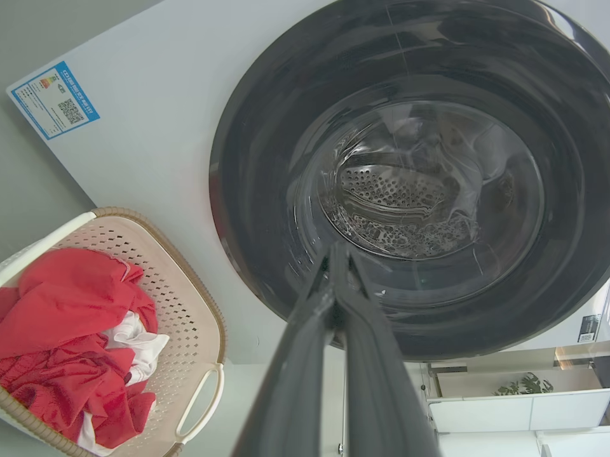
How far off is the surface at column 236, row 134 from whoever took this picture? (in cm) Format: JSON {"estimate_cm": 33}
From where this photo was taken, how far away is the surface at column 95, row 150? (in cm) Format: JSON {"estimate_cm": 40}
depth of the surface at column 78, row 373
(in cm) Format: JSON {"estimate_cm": 37}
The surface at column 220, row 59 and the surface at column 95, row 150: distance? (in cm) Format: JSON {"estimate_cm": 20}
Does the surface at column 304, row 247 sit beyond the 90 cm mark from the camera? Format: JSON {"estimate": false}
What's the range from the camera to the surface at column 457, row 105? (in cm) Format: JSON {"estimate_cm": 28}
